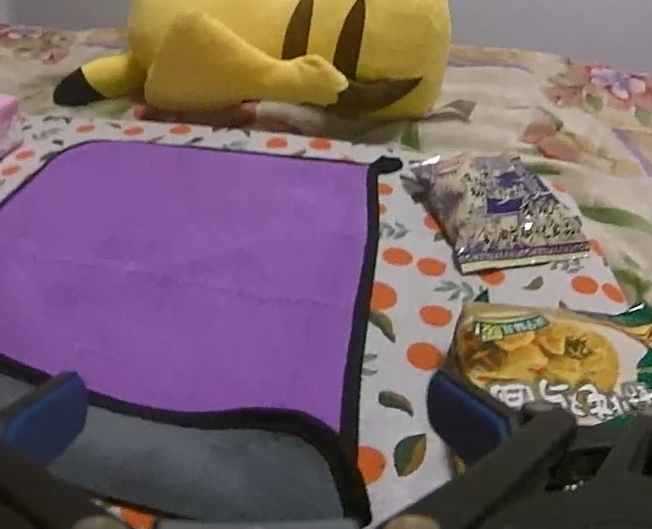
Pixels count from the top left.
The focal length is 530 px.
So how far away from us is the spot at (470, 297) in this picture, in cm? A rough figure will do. About 33 centimetres
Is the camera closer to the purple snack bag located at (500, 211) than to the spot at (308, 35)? Yes
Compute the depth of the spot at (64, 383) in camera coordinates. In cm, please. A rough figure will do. About 11 centimetres
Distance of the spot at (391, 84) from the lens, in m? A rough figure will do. About 0.55 metres
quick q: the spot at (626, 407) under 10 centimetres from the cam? No
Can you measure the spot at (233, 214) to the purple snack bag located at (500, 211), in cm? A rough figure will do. About 20 centimetres
